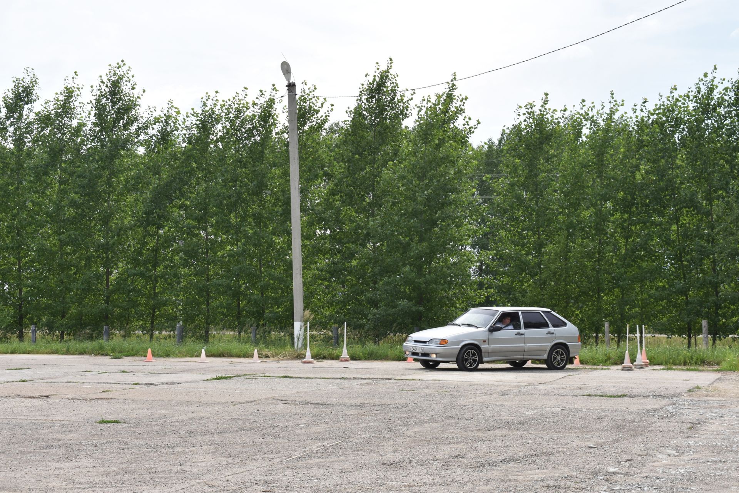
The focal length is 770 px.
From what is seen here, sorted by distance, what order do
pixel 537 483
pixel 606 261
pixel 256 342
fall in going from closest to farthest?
pixel 537 483 < pixel 256 342 < pixel 606 261

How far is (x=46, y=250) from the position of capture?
38438 mm

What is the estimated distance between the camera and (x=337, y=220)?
34594mm

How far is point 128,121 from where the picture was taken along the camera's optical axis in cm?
4016

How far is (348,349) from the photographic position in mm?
25766

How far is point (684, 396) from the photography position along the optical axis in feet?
44.9

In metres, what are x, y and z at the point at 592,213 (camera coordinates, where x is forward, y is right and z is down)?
(37.78, 10.94, -1.61)

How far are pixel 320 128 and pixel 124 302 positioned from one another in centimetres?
1303

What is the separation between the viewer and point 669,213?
36281mm

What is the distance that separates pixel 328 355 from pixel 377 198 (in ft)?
38.7

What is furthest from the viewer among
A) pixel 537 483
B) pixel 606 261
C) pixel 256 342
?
pixel 606 261

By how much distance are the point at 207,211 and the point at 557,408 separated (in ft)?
92.6

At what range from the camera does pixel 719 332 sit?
34.4 metres

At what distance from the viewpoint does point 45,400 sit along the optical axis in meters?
13.5

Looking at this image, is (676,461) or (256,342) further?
(256,342)

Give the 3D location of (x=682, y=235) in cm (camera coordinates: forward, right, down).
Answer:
(3559, 1446, -52)

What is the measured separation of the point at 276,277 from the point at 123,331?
9.98m

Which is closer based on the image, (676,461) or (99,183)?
(676,461)

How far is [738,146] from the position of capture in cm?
3606

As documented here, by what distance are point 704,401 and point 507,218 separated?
2763cm

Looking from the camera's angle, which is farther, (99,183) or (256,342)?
(99,183)

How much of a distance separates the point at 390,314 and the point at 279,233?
7168 millimetres

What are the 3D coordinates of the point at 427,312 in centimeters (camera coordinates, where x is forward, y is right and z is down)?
(3206, 239, 274)
